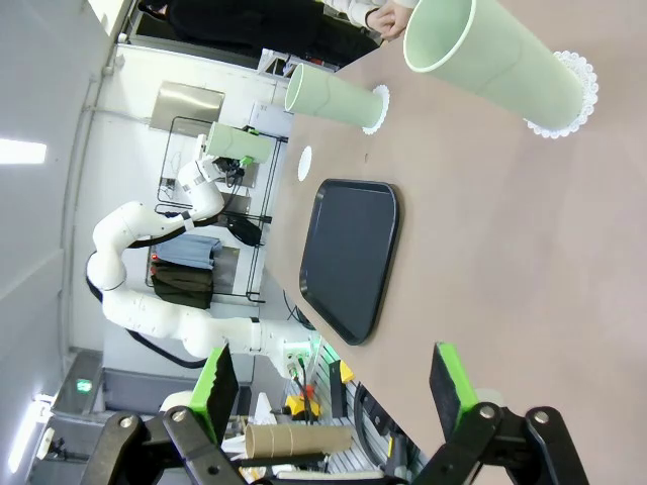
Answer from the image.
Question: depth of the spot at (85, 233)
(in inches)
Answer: roughly 145.9 in

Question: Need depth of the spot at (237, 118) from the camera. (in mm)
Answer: roughly 4094 mm

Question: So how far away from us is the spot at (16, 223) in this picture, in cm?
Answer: roughly 222.5 cm

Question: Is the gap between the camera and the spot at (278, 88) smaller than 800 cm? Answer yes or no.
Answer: yes

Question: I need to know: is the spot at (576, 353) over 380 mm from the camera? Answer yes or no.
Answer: no

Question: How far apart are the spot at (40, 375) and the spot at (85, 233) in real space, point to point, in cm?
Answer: roughly 174.6 cm

